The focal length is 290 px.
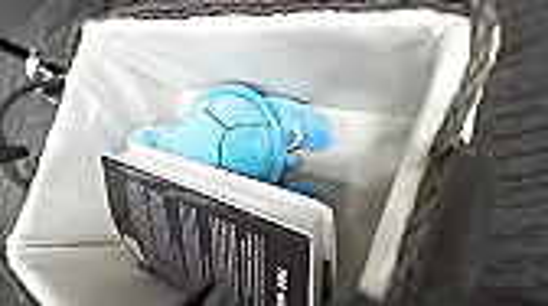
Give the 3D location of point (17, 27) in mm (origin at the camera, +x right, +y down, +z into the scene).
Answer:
(-881, -455, 1003)

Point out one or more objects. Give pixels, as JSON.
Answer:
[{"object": "blue plush turtle", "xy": [233, 135]}, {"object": "basket", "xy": [334, 66]}]

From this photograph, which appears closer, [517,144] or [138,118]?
[517,144]

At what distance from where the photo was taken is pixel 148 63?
1.126ft

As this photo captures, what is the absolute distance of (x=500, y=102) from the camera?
24.6cm

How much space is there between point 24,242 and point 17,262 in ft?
0.116

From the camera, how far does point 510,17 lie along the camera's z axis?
10.09 inches

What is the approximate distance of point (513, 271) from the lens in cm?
21.7

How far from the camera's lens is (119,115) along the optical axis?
36.4 centimetres

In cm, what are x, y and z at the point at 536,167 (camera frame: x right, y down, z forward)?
(21.4, 1.0, 22.4)

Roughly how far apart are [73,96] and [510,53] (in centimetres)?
44.1

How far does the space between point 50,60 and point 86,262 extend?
2.373ft

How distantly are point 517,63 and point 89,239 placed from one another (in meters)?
0.490

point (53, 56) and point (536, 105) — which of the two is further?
point (53, 56)

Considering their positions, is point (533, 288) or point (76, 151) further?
point (76, 151)

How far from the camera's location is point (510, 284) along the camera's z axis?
216 millimetres

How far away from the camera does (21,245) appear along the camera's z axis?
0.306 metres

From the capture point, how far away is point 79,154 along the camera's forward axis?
1.117ft
